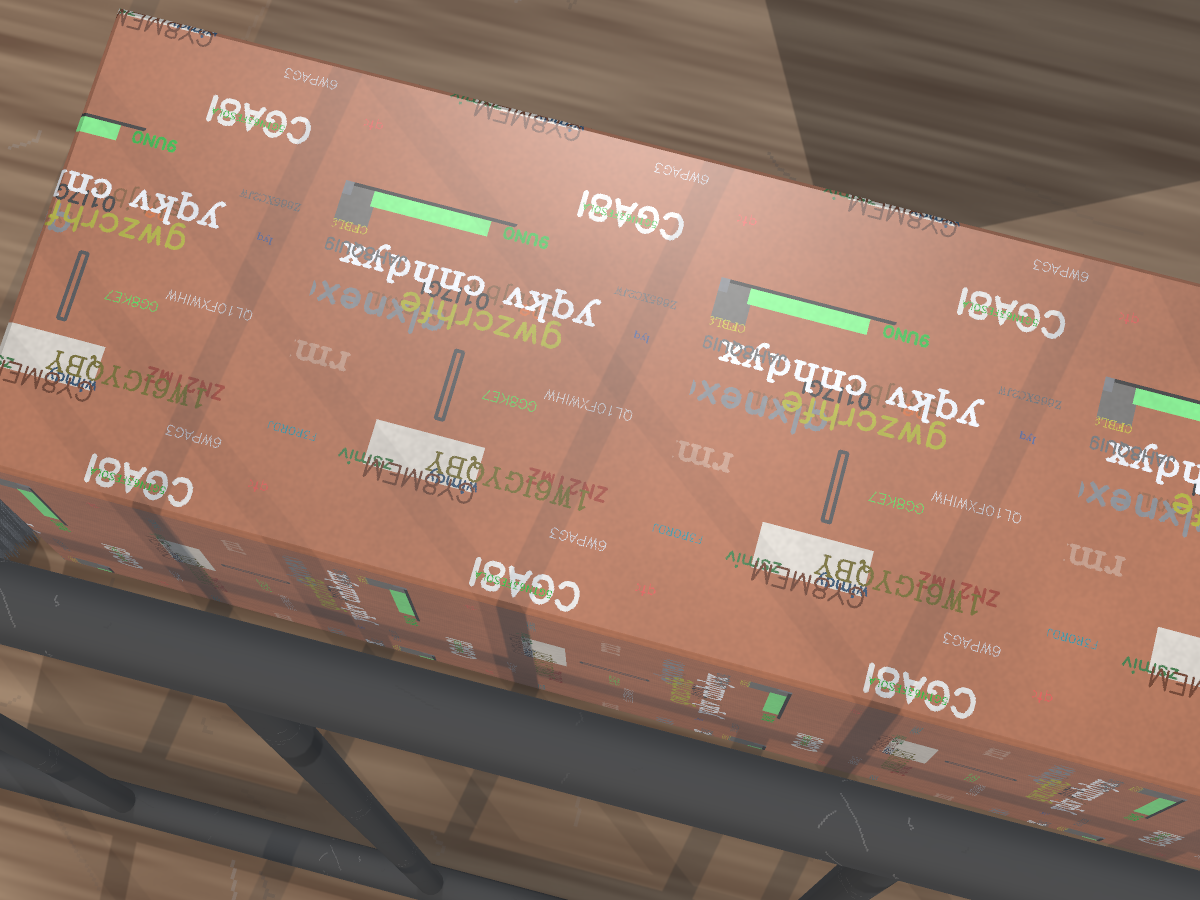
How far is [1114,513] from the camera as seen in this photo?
1.069ft

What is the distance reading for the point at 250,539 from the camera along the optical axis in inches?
12.84

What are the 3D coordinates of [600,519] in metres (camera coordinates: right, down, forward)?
(0.000, 0.009, 0.326)

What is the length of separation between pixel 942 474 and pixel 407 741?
6.77 inches

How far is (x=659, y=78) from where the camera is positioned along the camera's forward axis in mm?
414

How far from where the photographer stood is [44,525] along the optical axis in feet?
1.193

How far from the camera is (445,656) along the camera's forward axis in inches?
14.99

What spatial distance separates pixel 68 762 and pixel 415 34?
5.93 inches

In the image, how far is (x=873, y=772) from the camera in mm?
375

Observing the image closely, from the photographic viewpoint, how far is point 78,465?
328 millimetres

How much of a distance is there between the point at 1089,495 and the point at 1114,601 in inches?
0.59

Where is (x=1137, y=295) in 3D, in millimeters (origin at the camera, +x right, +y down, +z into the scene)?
(75, -22, 334)

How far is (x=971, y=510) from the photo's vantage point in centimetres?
32.6

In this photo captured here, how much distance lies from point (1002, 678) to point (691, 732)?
0.256ft

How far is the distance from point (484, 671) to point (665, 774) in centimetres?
22.1

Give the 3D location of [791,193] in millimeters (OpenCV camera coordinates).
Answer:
(27, -36, 338)

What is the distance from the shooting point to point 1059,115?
0.413 meters

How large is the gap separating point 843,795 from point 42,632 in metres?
0.057
